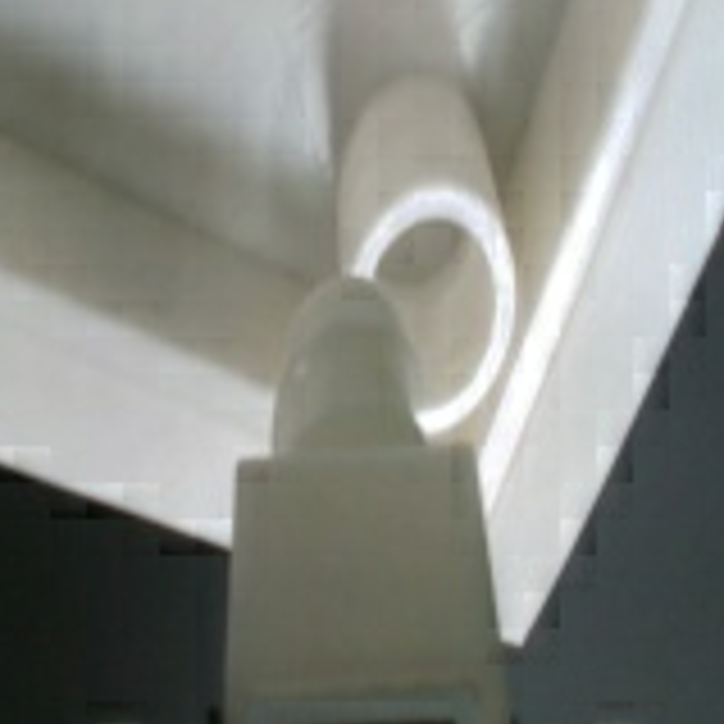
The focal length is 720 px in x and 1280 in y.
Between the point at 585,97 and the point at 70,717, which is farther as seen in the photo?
the point at 70,717

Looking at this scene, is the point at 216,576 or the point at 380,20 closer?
the point at 380,20

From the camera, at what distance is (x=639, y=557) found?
0.673 feet

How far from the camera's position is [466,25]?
14.5 cm

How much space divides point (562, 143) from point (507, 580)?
0.06m

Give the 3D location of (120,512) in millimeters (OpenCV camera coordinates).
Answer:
(-63, 22, 182)

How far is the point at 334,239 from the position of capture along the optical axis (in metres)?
0.16

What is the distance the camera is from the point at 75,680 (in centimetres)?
20.2

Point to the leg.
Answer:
(366, 539)

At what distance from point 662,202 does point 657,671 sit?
0.394ft

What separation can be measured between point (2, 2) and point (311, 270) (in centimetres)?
6.8

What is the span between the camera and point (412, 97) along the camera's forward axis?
14.5cm

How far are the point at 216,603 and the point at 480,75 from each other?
10.7cm

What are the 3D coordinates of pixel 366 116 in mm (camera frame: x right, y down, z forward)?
(1, -28, 147)

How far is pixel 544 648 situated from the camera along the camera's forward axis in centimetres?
21.5

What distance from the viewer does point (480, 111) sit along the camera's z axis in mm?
151

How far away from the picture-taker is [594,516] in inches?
7.80

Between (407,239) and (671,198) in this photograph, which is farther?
(407,239)
